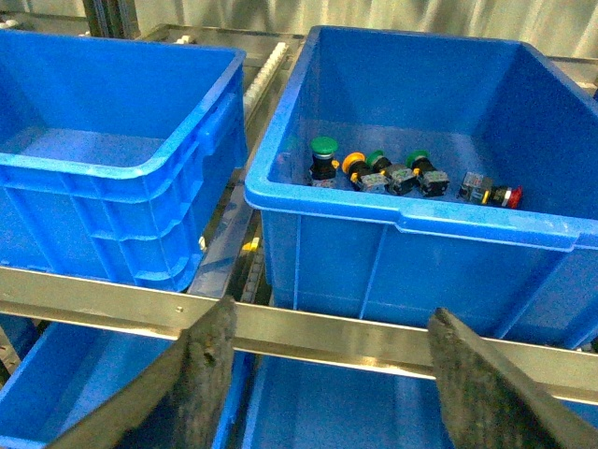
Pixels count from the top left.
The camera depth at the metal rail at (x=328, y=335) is 14.2 inches.
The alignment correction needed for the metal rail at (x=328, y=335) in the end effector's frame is 0.8 inches to the right and 7.9 inches down.
